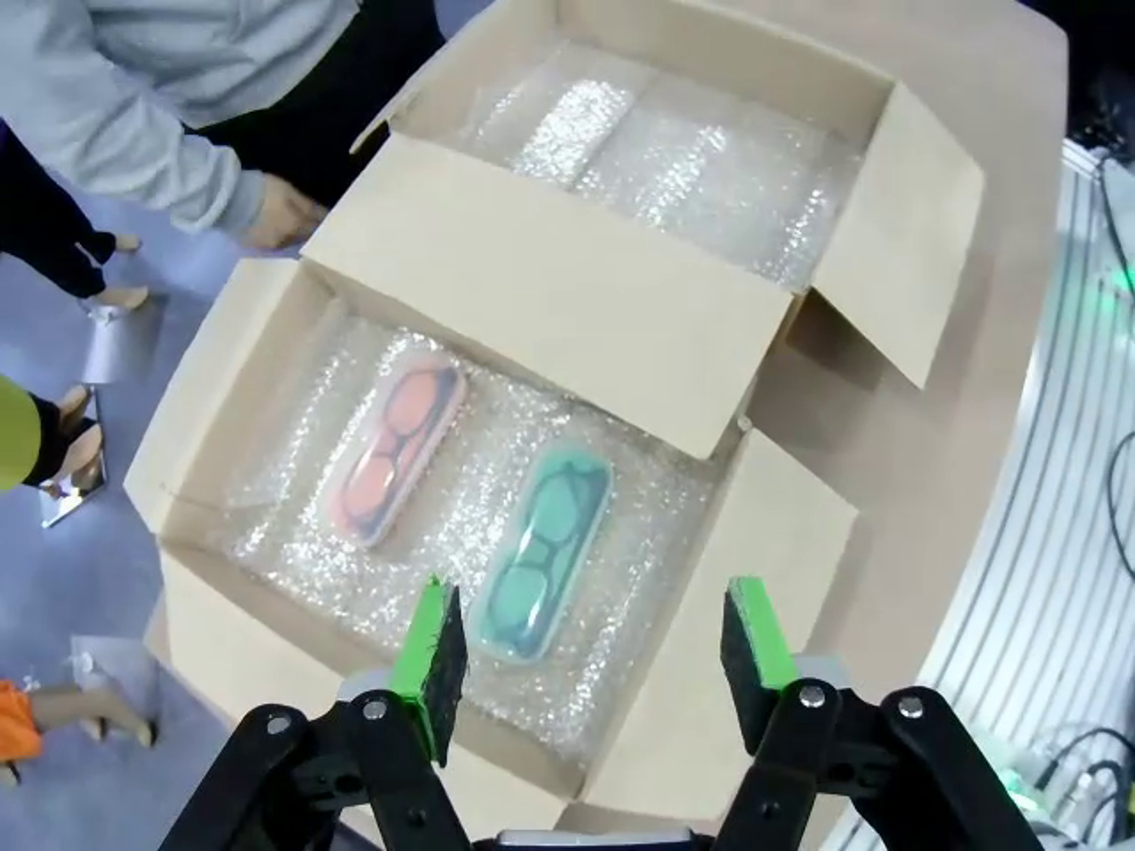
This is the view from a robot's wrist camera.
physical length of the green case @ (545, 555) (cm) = 16.4
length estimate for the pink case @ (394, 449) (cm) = 16.3
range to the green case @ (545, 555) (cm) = 45.7
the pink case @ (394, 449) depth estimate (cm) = 50.9
